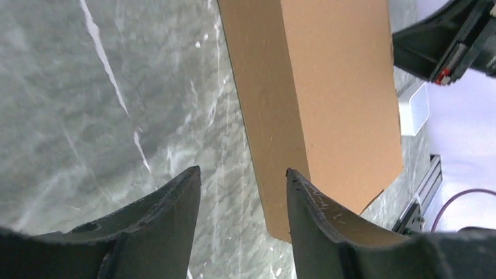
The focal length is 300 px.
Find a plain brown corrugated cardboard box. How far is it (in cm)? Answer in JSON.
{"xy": [306, 16], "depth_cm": 21.4}
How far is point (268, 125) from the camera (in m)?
0.240
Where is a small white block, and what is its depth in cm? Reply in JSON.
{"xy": [414, 100], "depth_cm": 51.0}
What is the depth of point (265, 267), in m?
0.284
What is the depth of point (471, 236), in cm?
3.4
